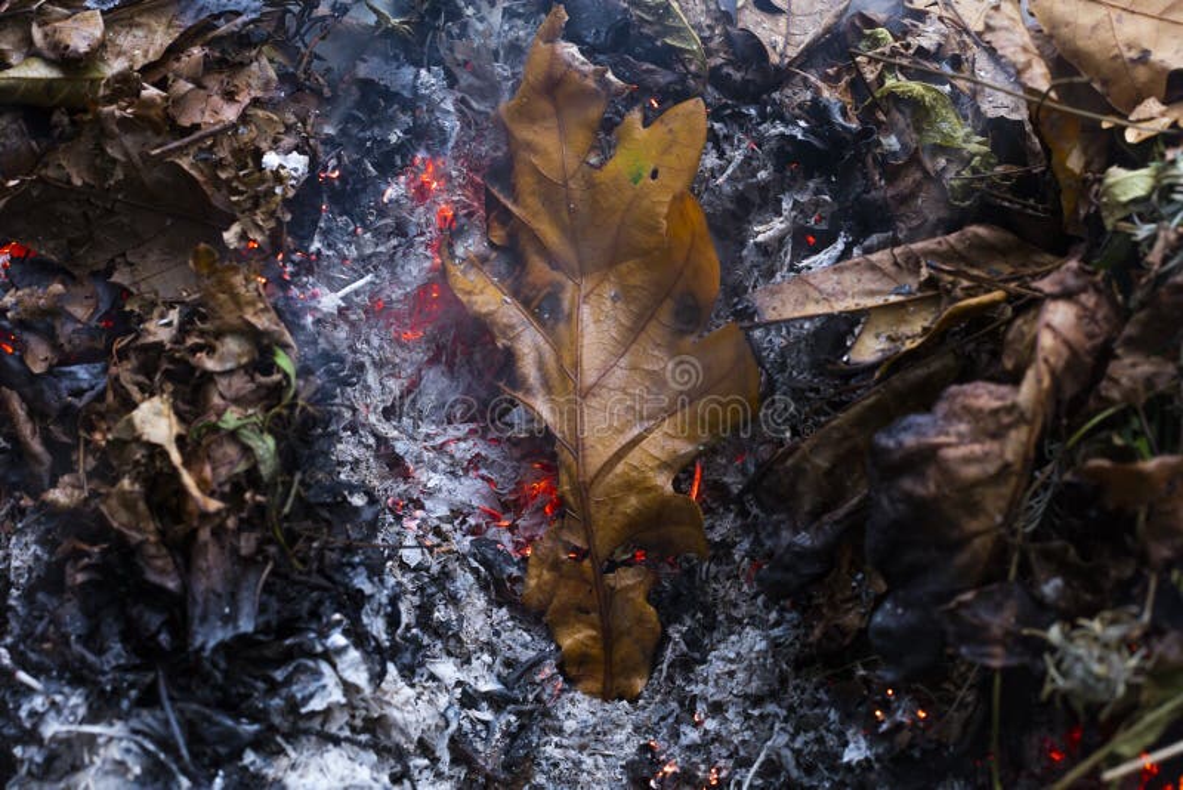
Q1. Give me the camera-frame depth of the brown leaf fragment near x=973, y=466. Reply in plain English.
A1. The distance between the lens and the brown leaf fragment near x=973, y=466 is 10.1 in.

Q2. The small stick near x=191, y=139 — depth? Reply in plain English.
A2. From the viewpoint of this photo, the small stick near x=191, y=139 is 11.9 in away.

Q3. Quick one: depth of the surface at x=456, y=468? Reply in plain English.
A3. From the viewpoint of this photo, the surface at x=456, y=468 is 13.1 in away.

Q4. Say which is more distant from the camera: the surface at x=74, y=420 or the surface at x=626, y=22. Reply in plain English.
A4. In terms of distance to the camera, between the surface at x=74, y=420 and the surface at x=626, y=22 the larger belongs to the surface at x=626, y=22.

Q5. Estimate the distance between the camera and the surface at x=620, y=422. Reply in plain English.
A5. The estimated depth of the surface at x=620, y=422 from the camera is 12.3 in.

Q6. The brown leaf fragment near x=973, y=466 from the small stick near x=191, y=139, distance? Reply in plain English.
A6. The distance from the brown leaf fragment near x=973, y=466 to the small stick near x=191, y=139 is 8.0 in.

